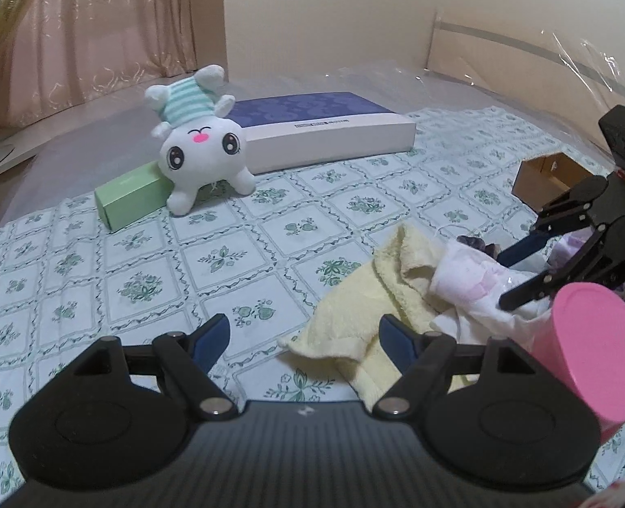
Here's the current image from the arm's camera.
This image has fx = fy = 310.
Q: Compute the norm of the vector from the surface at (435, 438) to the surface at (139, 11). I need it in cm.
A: 209.2 cm
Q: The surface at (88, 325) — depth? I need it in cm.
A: 24.4 cm
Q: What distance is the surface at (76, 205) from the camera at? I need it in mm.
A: 400 mm
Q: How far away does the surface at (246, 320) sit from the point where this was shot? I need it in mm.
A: 269 mm
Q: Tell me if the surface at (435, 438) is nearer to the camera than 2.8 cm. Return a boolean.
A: false
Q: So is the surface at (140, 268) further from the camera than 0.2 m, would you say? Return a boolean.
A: true
